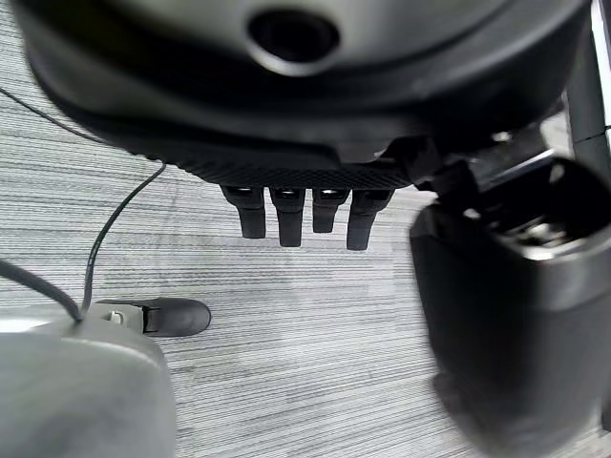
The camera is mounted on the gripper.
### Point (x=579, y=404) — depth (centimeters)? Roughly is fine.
Approximately 8 cm.

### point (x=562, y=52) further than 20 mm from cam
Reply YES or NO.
YES

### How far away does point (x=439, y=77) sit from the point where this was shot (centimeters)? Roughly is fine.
Close to 5 cm.

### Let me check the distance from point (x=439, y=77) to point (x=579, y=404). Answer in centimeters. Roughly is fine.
Looks like 9 cm.

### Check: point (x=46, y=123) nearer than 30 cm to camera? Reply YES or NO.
NO

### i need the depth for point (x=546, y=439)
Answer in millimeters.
It's roughly 81 mm from the lens.

